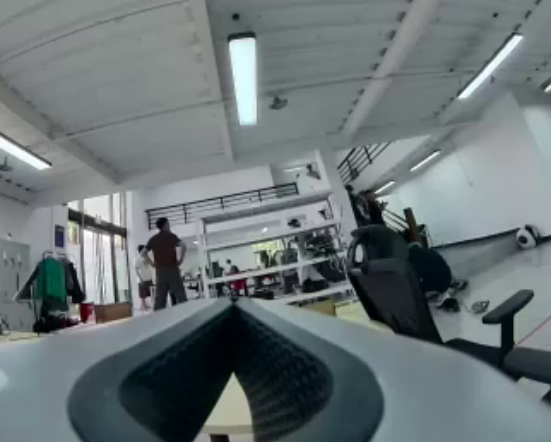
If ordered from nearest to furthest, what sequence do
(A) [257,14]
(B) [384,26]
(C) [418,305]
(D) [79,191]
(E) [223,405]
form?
(E) [223,405], (C) [418,305], (A) [257,14], (B) [384,26], (D) [79,191]

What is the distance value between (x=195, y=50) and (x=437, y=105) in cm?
397.2

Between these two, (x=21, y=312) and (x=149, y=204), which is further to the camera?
(x=149, y=204)

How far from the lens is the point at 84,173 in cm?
339.3

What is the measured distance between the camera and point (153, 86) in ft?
6.566

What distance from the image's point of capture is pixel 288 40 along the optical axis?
1.908m

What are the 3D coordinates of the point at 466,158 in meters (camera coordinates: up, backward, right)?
(1.062, -4.436, 3.760)

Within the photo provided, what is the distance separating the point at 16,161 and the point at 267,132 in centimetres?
364.4

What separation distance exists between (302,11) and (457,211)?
5.183m

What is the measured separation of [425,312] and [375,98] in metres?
2.911

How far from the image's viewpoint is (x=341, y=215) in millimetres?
3555

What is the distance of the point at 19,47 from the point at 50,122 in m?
1.052

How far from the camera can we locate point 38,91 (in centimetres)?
153.0

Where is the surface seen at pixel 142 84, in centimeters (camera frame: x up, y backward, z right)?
(123.3, -194.2, -121.1)

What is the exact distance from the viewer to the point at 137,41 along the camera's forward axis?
1.476 metres

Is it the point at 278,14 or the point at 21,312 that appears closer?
the point at 278,14

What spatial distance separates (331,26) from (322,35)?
0.364ft

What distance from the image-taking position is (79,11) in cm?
104.2

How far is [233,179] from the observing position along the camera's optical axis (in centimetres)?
566.9

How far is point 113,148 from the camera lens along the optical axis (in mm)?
2839

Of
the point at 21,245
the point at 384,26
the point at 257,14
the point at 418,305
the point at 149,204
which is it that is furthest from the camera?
the point at 149,204

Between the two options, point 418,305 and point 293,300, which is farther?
point 293,300

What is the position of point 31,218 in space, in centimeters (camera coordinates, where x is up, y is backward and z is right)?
(-14.3, -338.2, -424.4)
